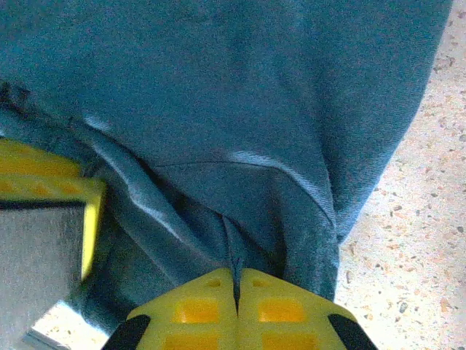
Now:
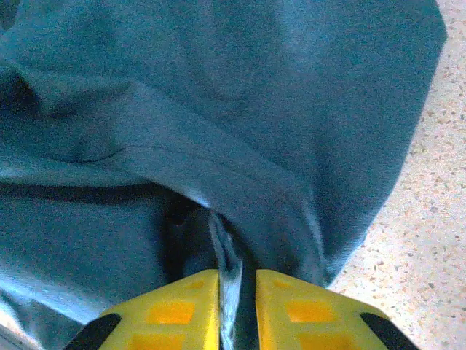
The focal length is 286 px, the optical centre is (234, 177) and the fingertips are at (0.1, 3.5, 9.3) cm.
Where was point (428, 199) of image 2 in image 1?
[457, 125]
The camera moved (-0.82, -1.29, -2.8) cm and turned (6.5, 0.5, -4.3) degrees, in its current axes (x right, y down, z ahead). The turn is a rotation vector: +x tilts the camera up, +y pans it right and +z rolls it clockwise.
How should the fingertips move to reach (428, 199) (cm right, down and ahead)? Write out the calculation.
Same point in image 1: (457, 125)
Lens distortion: small
Corrected for the turn = (457, 125) rotated by (-6.5, -0.5, 4.3) degrees = (453, 175)
Parallax in x = 453 − 428 = 25 px
Pixels from centre = 453 − 234 = 219 px
Depth = (focal length × move right − pixels from centre × move ahead) / parallax = (286 × (-0.82) − 219 × (-2.8)) / 25 = (-234.52 − (-613.2)) / 25 = 378.68 / 25 = 15.1 cm
Right of the camera ≈ 10.4 cm
Down from the camera ≈ 1.1 cm
Offset = (right, down, depth) − fingertips = (10.4, 1.1, 15.1) − (0.1, 3.5, 9.3) = (10.3, -2.4, 5.8) cm
Would the fingertips close on that exact spot? no
